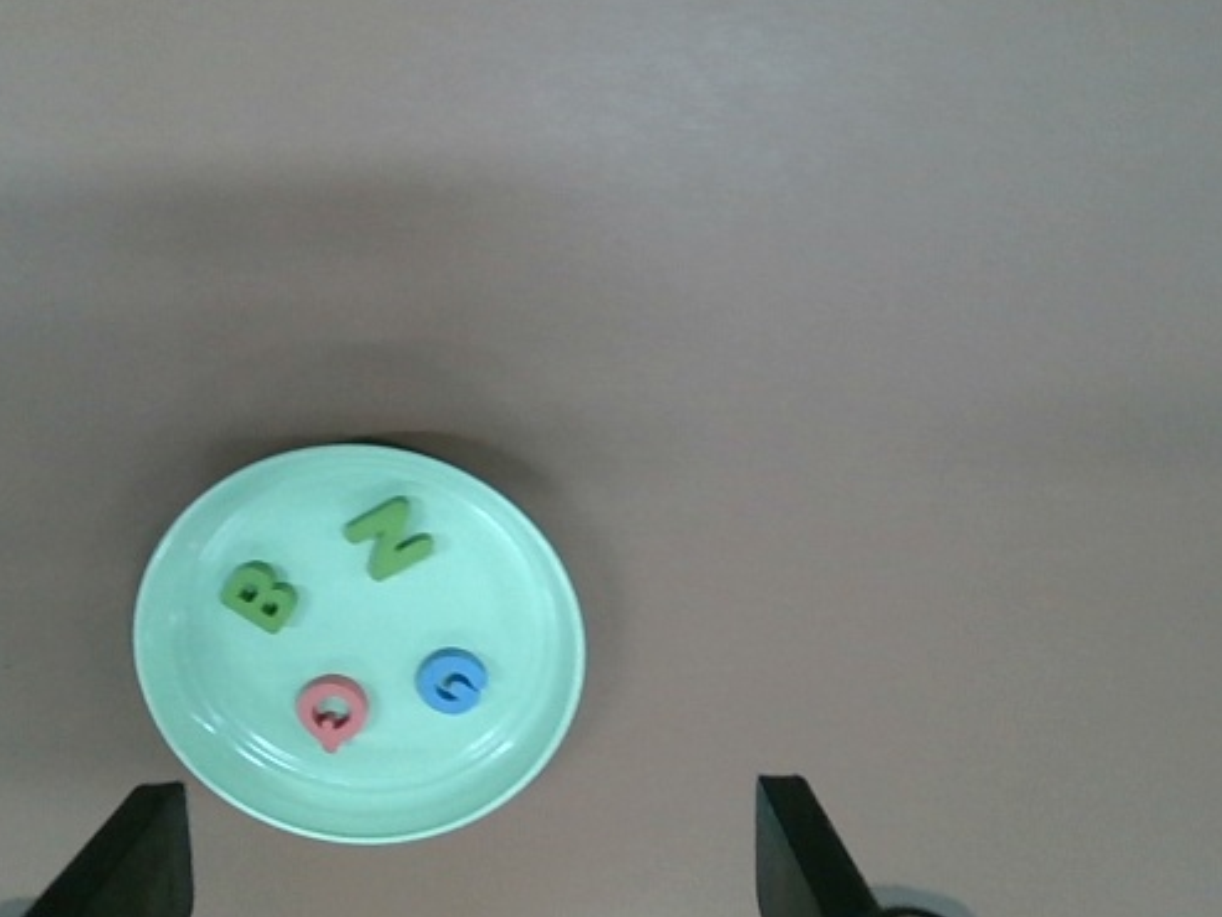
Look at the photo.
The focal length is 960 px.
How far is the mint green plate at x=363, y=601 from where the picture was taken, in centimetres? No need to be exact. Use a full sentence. From where the picture was taken, the mint green plate at x=363, y=601 is about 44 centimetres away.
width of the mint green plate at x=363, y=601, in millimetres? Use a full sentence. The real-world width of the mint green plate at x=363, y=601 is close to 196 millimetres.
